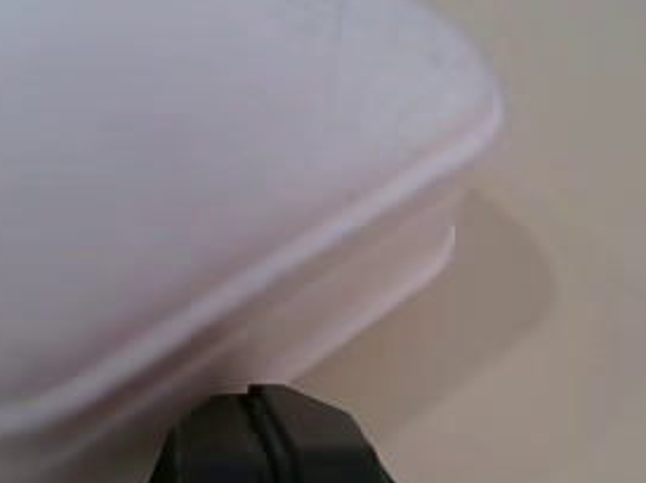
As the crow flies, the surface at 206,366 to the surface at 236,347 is four millimetres.
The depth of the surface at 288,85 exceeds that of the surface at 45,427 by twenty-eight millimetres.
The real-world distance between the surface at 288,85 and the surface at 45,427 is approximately forty-six millimetres.
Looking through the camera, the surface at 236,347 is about eighty-seven millimetres away.
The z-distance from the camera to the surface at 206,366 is eighty-four millimetres.
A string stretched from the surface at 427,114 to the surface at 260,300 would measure thirty millimetres.
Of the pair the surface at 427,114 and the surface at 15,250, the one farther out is the surface at 427,114.
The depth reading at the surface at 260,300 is eighty-four millimetres.
